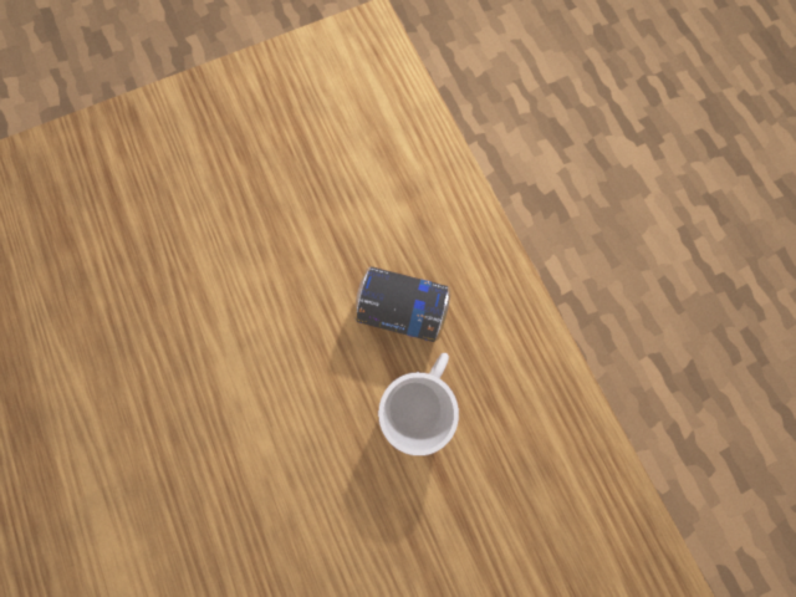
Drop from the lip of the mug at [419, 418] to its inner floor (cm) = 7.5
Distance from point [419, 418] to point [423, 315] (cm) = 14.1
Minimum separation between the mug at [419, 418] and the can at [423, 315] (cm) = 1.7
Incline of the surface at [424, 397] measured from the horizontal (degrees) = 0
